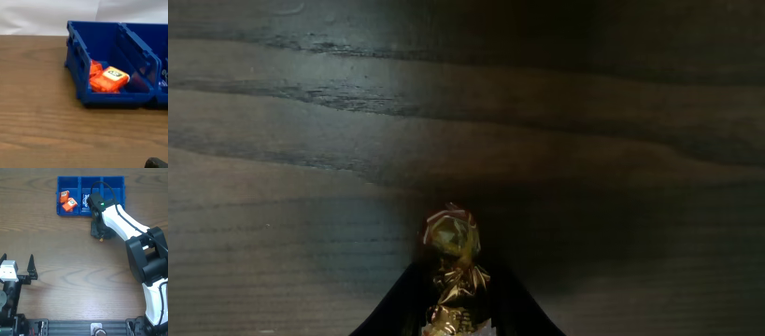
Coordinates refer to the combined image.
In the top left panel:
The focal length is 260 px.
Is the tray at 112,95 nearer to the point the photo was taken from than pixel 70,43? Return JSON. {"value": true}
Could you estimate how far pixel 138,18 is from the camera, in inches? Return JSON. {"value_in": 26.1}
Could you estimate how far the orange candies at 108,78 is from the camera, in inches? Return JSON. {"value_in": 17.0}
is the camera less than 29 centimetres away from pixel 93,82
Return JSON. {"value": false}
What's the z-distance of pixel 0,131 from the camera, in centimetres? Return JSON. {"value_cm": 33.4}
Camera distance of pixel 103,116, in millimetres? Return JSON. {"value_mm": 405}
